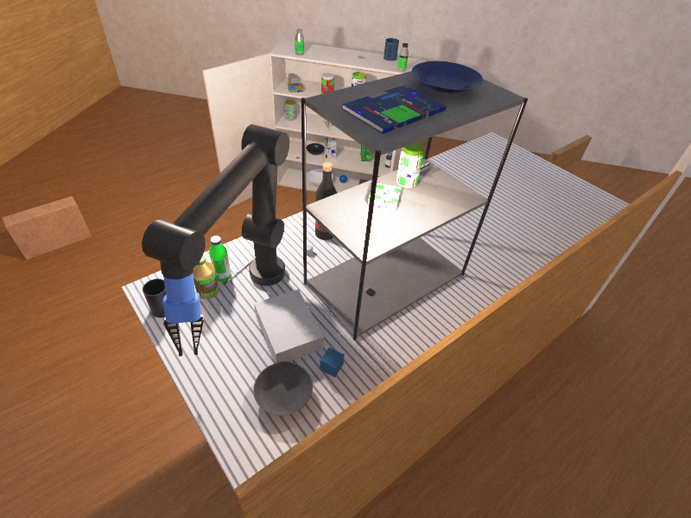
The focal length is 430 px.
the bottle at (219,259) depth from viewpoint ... 1.36 metres.
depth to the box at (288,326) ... 1.24 metres.
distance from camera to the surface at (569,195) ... 1.91 metres.
